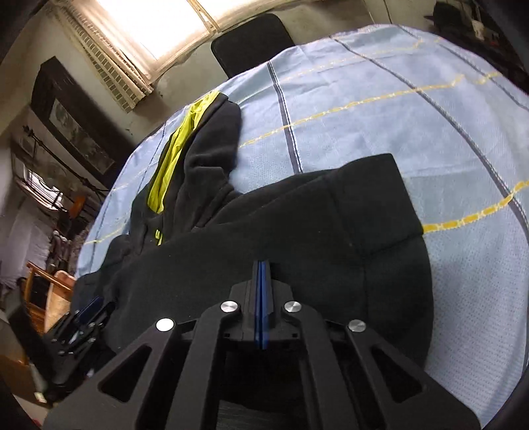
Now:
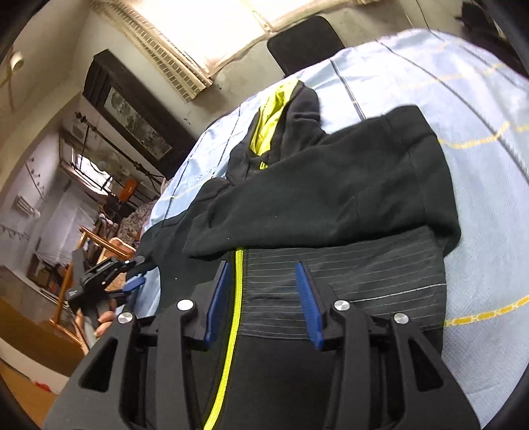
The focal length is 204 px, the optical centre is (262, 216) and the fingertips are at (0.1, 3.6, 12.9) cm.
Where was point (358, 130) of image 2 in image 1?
[277, 201]
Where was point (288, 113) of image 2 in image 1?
[187, 155]
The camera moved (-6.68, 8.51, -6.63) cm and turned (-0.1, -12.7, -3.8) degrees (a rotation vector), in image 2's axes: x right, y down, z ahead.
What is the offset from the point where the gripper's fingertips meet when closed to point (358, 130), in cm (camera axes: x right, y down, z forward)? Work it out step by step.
Same point in image 1: (277, 201)
Lens distortion: too large to triangulate
Depth by eye ≈ 18.3 cm
Right of the camera ≈ 10.1 cm
Down from the camera ≈ -9.1 cm
From the fingertips = (right, down, depth) - fingertips = (10.1, -9.1, 18.3) - (0.1, 3.6, 12.9) = (10.0, -12.7, 5.4) cm
Would closing now pinch that exact spot? no
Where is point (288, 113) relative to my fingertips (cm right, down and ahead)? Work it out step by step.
Same point in image 1: (187, 155)
Lens distortion: too large to triangulate
Depth by eye ≈ 27.2 cm
Right of the camera ≈ 3.8 cm
Down from the camera ≈ -15.3 cm
From the fingertips = (right, down, depth) - fingertips = (3.8, -15.3, 27.2) - (0.1, 3.6, 12.9) = (3.7, -18.9, 14.3) cm
Would closing now pinch that exact spot? no
